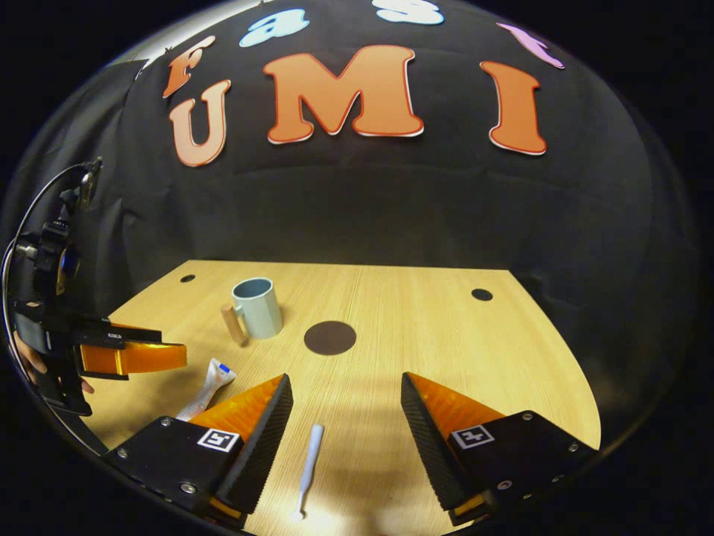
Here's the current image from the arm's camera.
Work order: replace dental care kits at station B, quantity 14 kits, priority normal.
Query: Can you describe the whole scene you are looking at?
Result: A light wooden table holds a pale blue-grey mug, a white tube with a blue cap and a thin toothbrush-like stick, along with dark round spots. Behind it hangs a black backdrop with colourful letters, including a large orange "UMI". Your two black and orange gripper fingers are in the foreground, and another gripper with an orange finger is at the left.
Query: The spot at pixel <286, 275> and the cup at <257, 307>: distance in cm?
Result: Approx. 25.7 cm.
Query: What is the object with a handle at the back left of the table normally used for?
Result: Holding drinks
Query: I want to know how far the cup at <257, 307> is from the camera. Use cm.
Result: Approx. 37.1 cm.
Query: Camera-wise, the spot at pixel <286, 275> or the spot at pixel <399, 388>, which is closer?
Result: The spot at pixel <399, 388>.
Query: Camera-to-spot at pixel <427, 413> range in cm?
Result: Approx. 8.7 cm.
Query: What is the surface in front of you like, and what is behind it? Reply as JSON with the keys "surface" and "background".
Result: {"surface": "light wood-grain tabletop", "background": "black fabric with cut-out letters on it"}
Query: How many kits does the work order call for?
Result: 14 kits
